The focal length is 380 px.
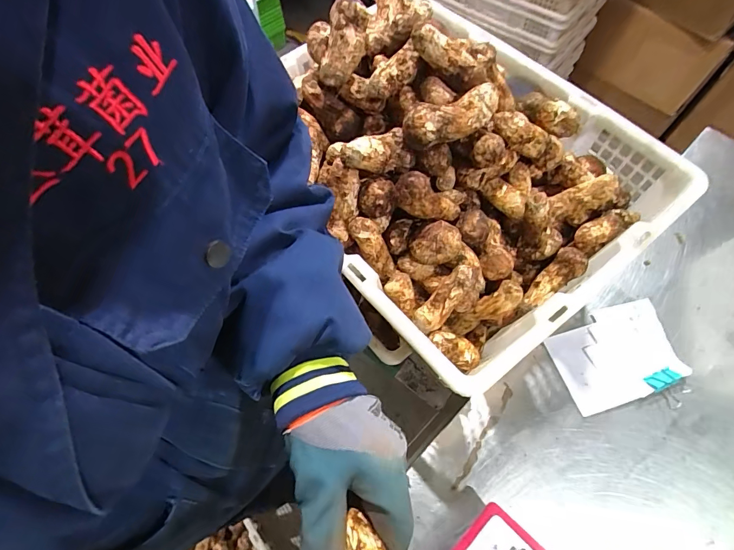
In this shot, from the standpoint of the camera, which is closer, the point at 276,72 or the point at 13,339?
the point at 13,339

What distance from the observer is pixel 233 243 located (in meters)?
0.199

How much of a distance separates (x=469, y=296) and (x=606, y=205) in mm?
205

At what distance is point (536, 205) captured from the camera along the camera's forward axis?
1.242 feet

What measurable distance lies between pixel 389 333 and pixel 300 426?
1.295 feet

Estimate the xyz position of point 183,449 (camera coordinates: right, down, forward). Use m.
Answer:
(-0.150, 0.142, 0.313)

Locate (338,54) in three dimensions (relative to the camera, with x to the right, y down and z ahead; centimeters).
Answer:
(-3.0, -23.4, 40.6)

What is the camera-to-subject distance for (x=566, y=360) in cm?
51.9

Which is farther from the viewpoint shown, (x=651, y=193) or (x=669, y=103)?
(x=669, y=103)

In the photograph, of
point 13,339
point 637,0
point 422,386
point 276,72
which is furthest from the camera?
point 637,0

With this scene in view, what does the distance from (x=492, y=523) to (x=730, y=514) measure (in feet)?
0.915

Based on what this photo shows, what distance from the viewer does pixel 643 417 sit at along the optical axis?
47.8 cm

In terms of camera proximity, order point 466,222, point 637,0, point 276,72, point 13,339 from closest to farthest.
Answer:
point 13,339 < point 276,72 < point 466,222 < point 637,0

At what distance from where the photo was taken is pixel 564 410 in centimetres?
48.8

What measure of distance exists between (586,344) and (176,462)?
50.6 centimetres

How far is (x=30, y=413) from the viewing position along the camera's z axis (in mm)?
120

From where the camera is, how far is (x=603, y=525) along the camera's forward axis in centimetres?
43.8

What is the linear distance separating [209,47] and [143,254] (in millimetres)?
133

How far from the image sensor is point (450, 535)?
43.0cm

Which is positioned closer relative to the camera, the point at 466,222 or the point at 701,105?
the point at 466,222

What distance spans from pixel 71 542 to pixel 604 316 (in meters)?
0.597

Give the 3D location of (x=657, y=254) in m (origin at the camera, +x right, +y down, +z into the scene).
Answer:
(0.438, -0.031, 0.575)

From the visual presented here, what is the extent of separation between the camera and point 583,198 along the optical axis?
0.417m
